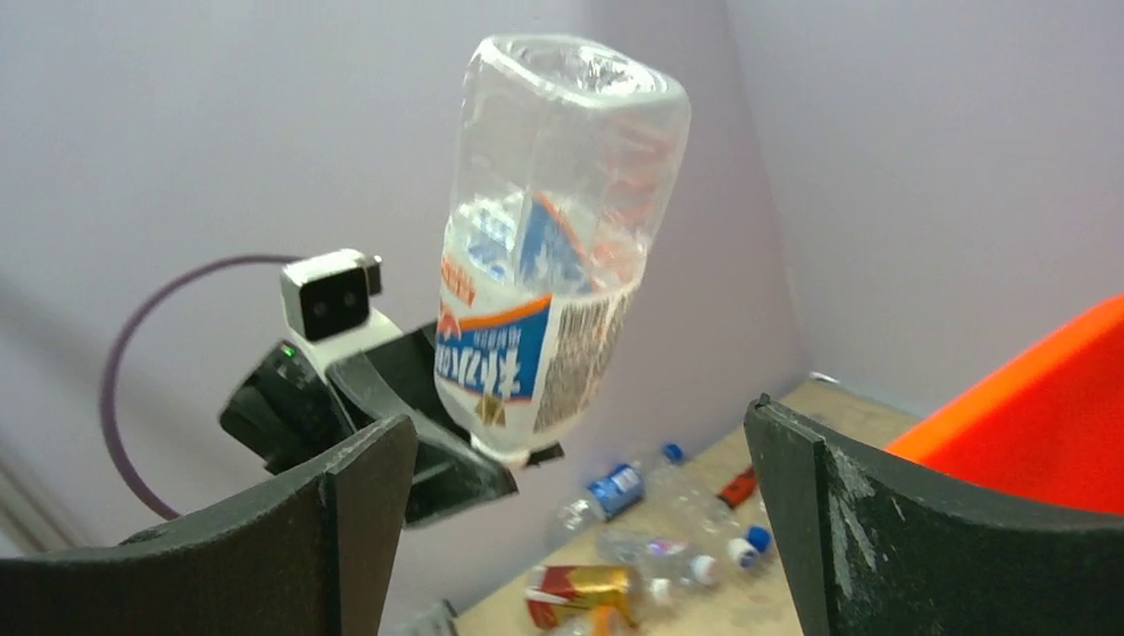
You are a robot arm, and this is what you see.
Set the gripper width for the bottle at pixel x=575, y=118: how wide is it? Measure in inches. 2.8 in
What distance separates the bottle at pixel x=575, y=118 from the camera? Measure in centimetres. 16.6 cm
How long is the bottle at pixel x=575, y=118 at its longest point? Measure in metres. 0.163 m
